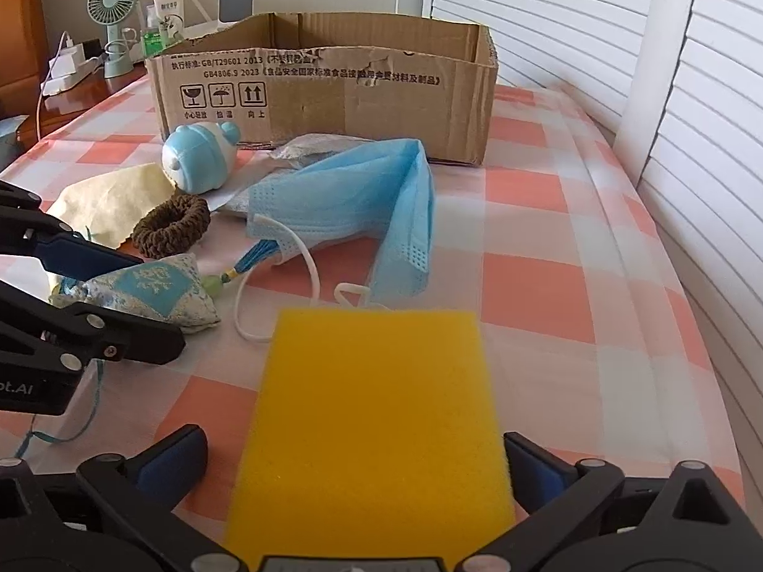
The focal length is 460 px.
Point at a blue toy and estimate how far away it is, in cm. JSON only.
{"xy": [201, 151], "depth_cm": 24.6}
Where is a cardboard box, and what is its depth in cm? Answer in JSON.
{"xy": [375, 76], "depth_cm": 26.2}
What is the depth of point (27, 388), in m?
0.102
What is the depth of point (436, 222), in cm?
25.2
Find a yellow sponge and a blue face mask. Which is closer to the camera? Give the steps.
Yellow sponge: pixel (375, 453), depth ~ 11.5 cm
Blue face mask: pixel (375, 188), depth ~ 19.9 cm
Comparison: 11.5 < 19.9
Closer: yellow sponge
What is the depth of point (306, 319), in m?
0.153
